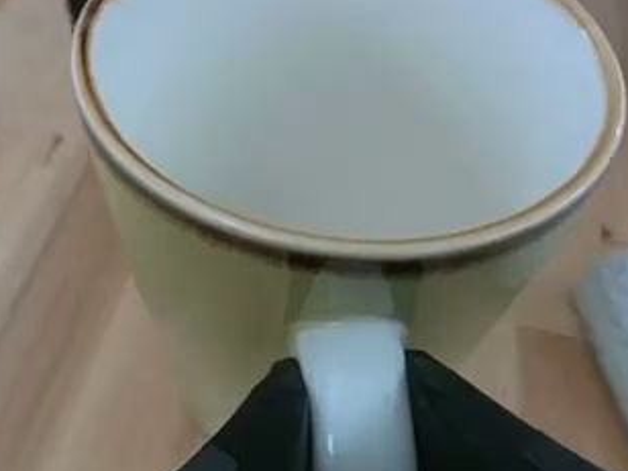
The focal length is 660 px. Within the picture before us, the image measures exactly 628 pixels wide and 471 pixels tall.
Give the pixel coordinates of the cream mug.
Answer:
(345, 162)

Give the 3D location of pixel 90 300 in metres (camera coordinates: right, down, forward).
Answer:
(-0.074, 0.022, 0.215)

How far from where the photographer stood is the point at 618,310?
8.21 inches

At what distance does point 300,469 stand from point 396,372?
0.091ft

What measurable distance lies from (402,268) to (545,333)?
0.465 ft

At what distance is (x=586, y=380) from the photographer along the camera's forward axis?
21.3 cm

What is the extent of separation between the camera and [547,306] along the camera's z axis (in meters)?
0.229

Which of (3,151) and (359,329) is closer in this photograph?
(359,329)

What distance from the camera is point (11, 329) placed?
0.675 feet

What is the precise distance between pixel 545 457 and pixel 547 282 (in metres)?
0.178

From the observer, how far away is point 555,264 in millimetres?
242

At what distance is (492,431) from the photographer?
0.248 ft

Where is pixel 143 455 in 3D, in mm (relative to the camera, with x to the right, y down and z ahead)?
(-49, 63, 184)

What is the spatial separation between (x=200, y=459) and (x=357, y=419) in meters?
0.025

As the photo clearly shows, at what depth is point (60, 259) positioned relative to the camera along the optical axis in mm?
224

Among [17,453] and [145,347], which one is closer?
[17,453]

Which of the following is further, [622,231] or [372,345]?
[622,231]

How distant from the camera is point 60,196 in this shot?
242 millimetres
